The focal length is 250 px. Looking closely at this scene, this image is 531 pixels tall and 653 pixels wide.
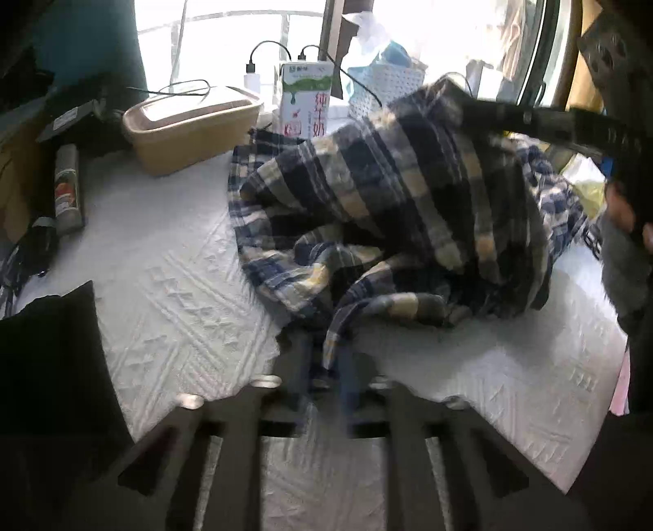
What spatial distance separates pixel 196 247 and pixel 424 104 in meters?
0.176

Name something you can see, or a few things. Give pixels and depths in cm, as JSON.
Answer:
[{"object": "plaid pants", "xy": [367, 212], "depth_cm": 14.2}, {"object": "white desk", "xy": [171, 286], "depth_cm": 14.0}]

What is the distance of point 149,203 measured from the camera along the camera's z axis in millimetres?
188

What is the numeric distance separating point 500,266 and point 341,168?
11.4cm

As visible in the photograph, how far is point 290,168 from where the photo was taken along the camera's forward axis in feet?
0.504

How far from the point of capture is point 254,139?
0.221 metres

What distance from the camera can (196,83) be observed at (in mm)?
252

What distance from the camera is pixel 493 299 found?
14.1 centimetres

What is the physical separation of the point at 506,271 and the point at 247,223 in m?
0.175

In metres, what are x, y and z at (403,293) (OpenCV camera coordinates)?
(0.044, 0.012, 0.134)

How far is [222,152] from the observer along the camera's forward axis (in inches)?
9.96

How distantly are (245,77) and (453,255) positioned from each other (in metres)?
0.353

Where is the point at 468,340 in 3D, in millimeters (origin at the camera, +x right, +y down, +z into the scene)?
(93, 45, 139)

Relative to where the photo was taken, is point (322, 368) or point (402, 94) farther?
point (402, 94)

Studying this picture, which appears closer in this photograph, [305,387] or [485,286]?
[305,387]

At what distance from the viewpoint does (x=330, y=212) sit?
153 mm

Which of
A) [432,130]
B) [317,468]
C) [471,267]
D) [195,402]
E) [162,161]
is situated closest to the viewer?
[195,402]

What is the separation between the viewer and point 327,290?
0.125 m
